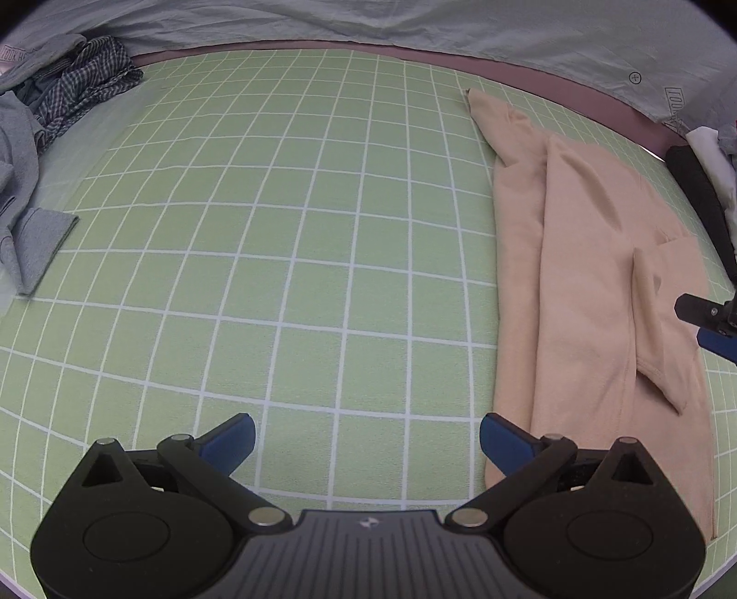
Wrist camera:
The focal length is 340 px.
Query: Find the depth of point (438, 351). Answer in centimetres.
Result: Point (438, 351) sits about 20.1 centimetres away.
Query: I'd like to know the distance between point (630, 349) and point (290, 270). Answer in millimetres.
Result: Best guess: 252 millimetres.
